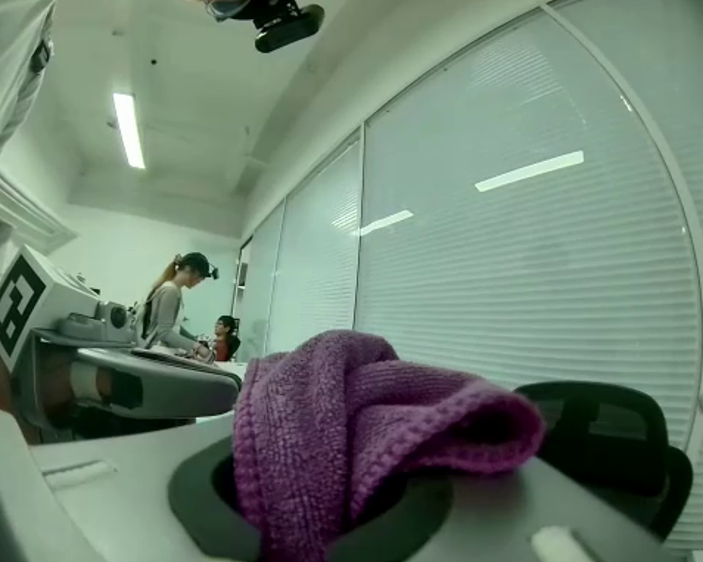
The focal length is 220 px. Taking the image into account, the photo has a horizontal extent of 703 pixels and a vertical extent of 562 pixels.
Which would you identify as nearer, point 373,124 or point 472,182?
point 472,182

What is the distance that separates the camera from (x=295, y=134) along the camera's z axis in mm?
2276

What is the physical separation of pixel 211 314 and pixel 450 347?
12.989ft

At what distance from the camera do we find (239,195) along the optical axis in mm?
3966

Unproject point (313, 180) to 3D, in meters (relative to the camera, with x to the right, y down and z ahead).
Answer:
(-0.300, -0.829, 1.742)

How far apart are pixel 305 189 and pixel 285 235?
475mm

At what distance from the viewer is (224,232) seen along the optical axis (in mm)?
3757

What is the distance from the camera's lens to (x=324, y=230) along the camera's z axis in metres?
1.43

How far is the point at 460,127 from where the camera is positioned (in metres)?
0.75

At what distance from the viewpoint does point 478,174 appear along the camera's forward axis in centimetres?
68.3

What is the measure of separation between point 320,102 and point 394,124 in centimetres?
134.5

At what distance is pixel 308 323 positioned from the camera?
4.508 feet

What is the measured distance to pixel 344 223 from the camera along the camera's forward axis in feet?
4.15

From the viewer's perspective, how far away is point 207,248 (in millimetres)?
3533

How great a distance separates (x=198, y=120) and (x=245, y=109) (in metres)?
0.72

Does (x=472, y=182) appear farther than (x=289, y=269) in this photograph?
No

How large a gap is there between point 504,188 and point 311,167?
1498mm

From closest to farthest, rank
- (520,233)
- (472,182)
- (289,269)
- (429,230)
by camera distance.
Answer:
(520,233)
(472,182)
(429,230)
(289,269)

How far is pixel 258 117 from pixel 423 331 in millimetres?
2996

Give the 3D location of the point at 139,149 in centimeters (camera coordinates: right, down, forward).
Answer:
(-242.2, -162.3, 172.9)

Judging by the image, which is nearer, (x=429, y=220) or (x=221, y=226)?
(x=429, y=220)

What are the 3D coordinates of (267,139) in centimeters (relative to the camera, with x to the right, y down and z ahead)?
(-108.8, -195.1, 263.8)

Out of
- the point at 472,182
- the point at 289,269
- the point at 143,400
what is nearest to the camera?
the point at 143,400
